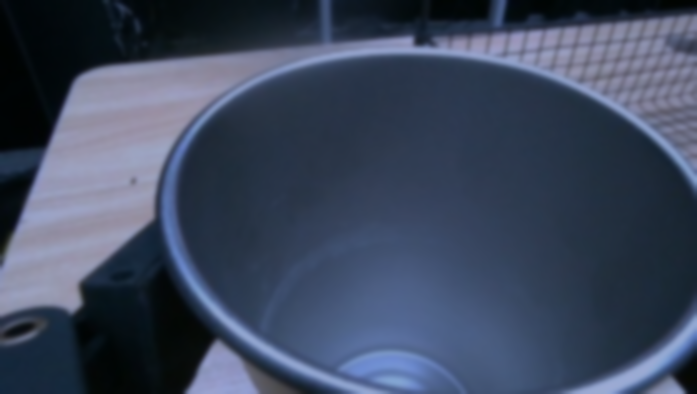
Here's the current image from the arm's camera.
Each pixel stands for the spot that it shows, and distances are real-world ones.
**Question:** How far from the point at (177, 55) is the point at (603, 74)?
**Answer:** Looks like 1.66 metres.

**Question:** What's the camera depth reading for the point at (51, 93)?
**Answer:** 1.10 metres, roughly.

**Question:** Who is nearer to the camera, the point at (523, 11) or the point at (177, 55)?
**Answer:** The point at (177, 55) sits closer.

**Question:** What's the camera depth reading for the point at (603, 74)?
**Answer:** Maybe 0.37 metres.

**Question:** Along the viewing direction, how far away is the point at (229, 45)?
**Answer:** Estimated at 1.64 metres.

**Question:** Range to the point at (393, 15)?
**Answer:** 2.09 metres.

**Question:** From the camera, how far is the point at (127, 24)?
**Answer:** Maybe 1.46 metres.

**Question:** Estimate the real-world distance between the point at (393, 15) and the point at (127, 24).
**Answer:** Close to 1.14 metres.

